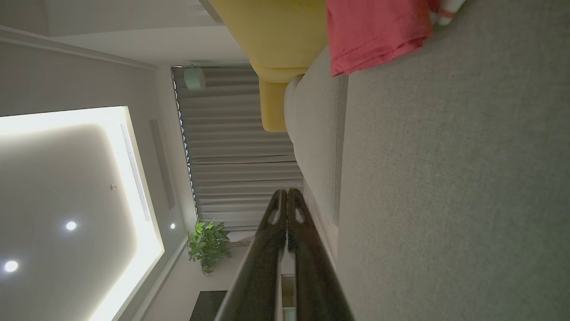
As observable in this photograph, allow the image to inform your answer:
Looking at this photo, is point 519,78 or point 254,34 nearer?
point 519,78

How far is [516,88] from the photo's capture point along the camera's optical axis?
0.100 metres

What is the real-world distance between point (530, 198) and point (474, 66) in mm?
77

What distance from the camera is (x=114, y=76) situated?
242.8cm

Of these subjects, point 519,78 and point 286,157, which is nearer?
point 519,78

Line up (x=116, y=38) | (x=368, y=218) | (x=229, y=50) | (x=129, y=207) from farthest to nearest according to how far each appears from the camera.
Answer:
(x=129, y=207) > (x=229, y=50) > (x=116, y=38) > (x=368, y=218)

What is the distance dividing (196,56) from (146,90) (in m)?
1.032

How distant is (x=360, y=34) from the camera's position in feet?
0.618

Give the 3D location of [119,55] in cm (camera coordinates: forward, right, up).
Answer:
(232.3, -181.5, 133.4)

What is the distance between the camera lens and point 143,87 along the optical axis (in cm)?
295.2

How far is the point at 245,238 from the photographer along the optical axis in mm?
3806

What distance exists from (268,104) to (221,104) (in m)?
1.111

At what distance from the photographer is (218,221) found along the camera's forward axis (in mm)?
4124

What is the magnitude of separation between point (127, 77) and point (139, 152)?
93.7 centimetres

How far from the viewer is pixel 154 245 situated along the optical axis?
3.240 meters

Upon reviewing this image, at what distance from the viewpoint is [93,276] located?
2237mm

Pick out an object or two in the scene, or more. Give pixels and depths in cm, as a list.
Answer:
- red garment (374, 30): 17.4 cm

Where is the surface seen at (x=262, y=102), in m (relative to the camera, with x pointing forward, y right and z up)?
(2.699, -0.278, 0.928)
